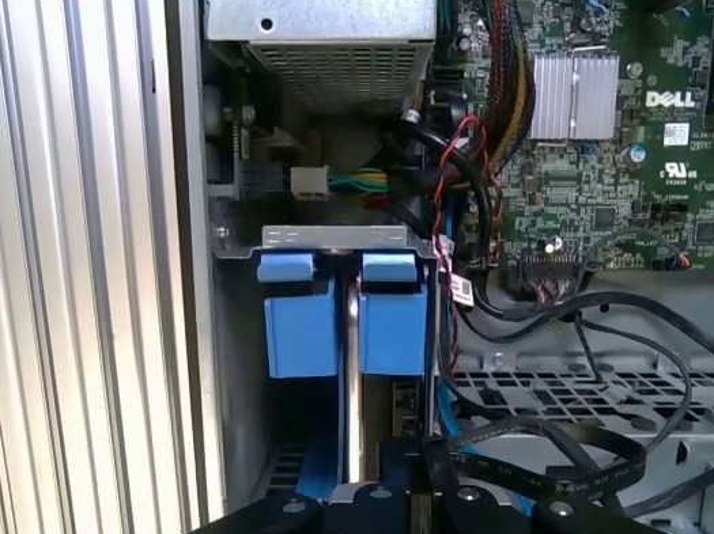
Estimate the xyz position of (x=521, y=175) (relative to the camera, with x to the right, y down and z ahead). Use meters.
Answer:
(0.090, -0.050, 0.296)

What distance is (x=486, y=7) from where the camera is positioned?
22.1 centimetres

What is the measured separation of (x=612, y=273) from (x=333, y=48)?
231 millimetres

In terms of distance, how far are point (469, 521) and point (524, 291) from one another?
0.773 feet

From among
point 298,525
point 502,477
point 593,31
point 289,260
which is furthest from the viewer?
point 593,31

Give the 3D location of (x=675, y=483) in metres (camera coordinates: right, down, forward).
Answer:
(0.144, 0.098, 0.233)

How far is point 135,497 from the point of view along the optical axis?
13.41 inches

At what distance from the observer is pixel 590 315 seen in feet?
1.048

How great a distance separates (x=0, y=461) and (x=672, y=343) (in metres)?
0.427

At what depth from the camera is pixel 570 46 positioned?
28.6 cm

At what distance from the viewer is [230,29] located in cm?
14.9

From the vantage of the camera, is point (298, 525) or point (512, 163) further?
point (512, 163)

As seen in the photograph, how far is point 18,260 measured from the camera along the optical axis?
1.070ft

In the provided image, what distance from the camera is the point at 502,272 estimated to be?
312 mm

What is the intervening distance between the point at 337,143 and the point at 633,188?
6.47 inches

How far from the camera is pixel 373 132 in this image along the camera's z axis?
0.962 feet

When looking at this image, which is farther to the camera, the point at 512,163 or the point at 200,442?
the point at 512,163

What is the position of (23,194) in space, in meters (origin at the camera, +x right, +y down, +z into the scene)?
(-0.197, -0.042, 0.322)

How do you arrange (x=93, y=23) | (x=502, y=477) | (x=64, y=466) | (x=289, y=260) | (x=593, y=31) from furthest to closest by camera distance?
(x=64, y=466) → (x=93, y=23) → (x=593, y=31) → (x=289, y=260) → (x=502, y=477)

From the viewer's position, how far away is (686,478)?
23.1 cm

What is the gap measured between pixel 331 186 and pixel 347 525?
0.519 feet

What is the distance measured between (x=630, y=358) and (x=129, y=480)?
0.324 meters

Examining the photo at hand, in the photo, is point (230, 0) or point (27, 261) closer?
point (230, 0)
